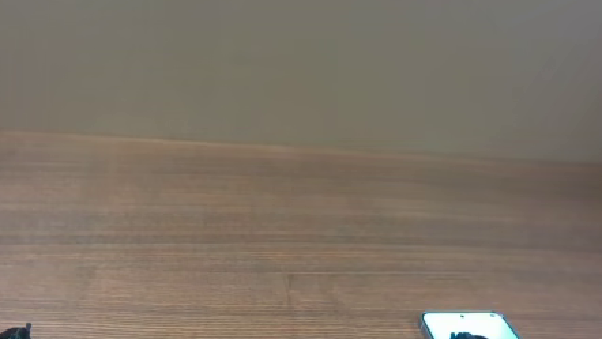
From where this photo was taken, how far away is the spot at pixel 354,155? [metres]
0.646 m.

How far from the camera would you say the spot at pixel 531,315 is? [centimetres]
39.0 cm.

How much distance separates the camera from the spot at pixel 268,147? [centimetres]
63.1 cm.

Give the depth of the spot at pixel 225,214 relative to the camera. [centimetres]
46.1 cm.

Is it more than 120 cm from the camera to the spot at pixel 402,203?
No.

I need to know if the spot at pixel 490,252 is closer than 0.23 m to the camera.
No.

